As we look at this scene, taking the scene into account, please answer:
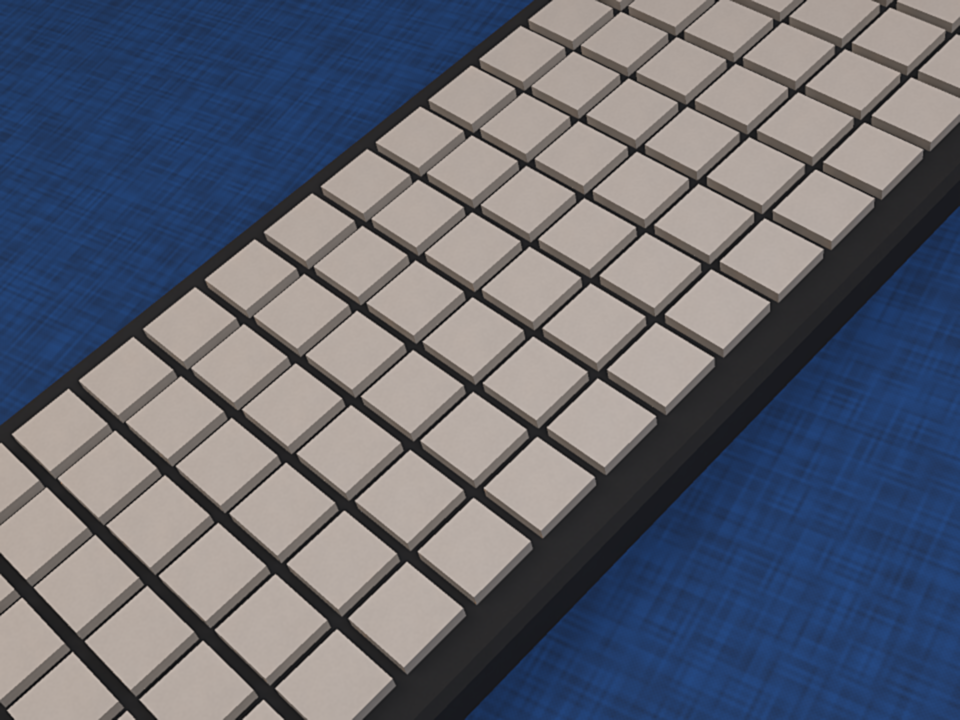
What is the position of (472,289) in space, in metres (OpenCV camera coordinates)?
(-0.002, -0.016, 0.319)

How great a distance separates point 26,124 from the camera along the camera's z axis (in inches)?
16.07

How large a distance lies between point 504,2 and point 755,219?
12.7 cm

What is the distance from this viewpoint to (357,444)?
0.965ft

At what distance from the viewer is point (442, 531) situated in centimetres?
27.7

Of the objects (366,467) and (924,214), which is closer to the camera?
(366,467)

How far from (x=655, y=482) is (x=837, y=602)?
42 mm

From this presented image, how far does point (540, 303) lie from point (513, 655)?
0.266 feet

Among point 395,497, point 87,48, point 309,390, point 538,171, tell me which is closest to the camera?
point 395,497

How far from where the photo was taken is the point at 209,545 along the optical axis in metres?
0.284

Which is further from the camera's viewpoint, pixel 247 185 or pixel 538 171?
pixel 247 185

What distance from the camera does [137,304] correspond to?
35.5 centimetres

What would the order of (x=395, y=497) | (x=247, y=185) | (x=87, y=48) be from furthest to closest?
(x=87, y=48) > (x=247, y=185) > (x=395, y=497)

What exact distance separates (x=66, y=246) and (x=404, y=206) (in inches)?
3.94

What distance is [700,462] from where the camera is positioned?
0.950ft

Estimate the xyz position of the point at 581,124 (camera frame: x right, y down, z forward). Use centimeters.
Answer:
(2.5, -5.8, 34.3)

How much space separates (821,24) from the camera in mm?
351

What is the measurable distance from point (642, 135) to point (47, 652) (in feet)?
0.591

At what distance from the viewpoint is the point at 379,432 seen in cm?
29.5

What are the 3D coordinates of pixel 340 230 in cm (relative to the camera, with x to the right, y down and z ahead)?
(-3.4, -3.1, 33.5)

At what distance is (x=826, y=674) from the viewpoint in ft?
0.863

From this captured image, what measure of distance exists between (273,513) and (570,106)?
0.131 metres

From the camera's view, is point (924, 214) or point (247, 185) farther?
point (247, 185)
